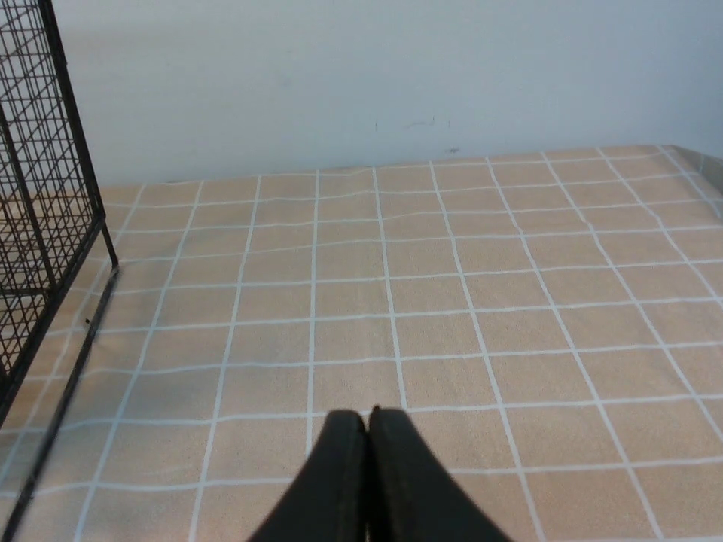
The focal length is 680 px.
Prompt: depth of pixel x=290, y=393
Response: 37 centimeters.

Prompt: depth of pixel x=361, y=225
Response: 52 centimeters.

Prompt: depth of pixel x=422, y=190
Response: 56 centimeters.

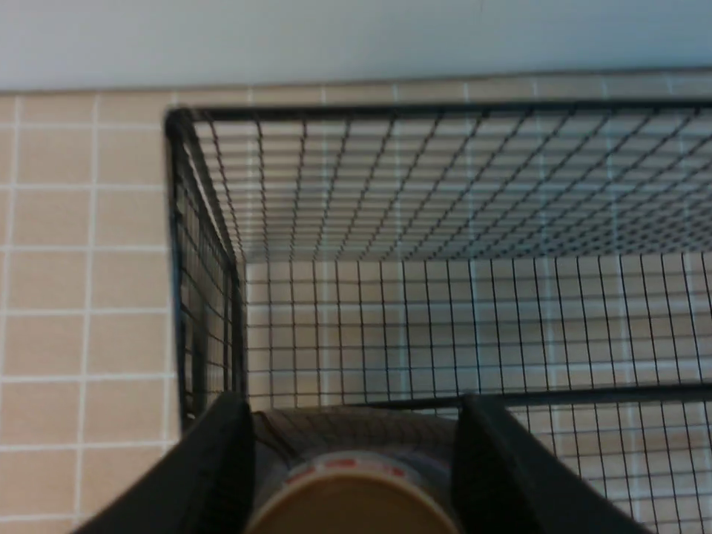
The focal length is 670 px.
Prompt: depth of pixel x=444, y=265
Response: 43 centimeters.

Prompt: depth of pixel x=512, y=64
Response: 45 centimeters.

Prompt: depth of pixel x=122, y=239
Response: 41 centimeters.

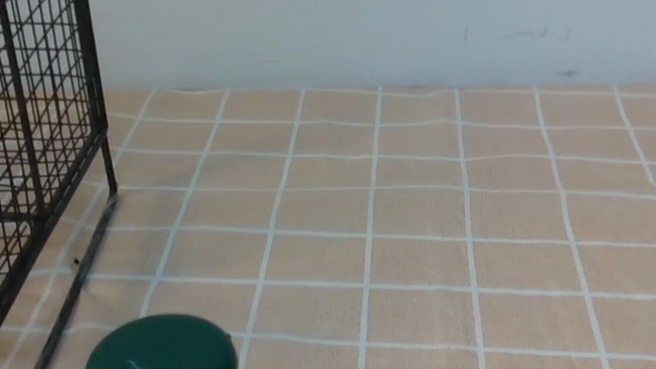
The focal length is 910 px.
Prompt: depth of pixel x=350, y=175
Response: 51 centimeters.

Prompt: depth of pixel x=607, y=325
Response: 40 centimeters.

Prompt: depth of pixel x=174, y=93
Response: 59 centimeters.

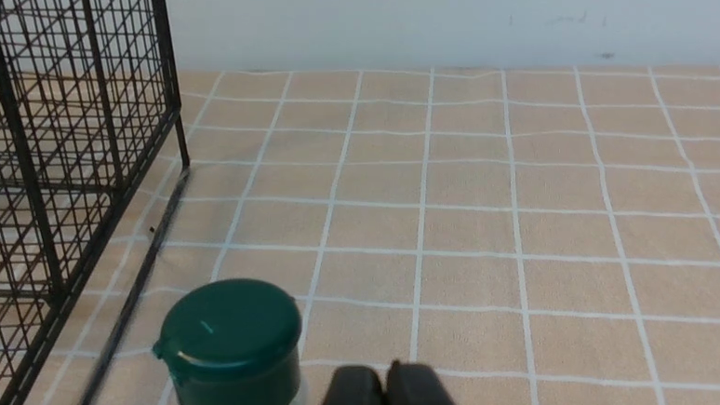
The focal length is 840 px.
Prompt: depth of pixel x=610, y=371
Response: 35 centimeters.

Prompt: depth of pixel x=581, y=393
Response: 34 centimeters.

Prompt: depth of pixel x=543, y=32
Response: 58 centimeters.

